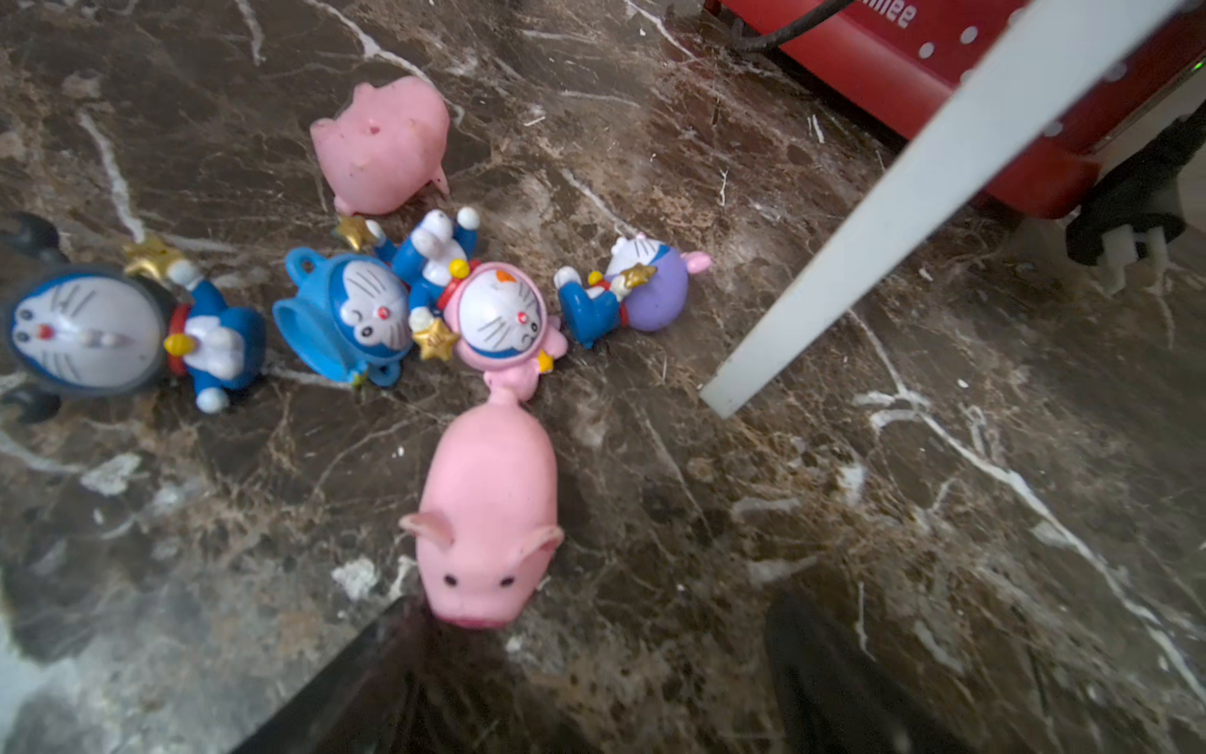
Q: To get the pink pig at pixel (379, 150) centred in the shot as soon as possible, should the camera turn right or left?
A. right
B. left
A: B
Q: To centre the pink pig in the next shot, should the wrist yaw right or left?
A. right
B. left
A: B
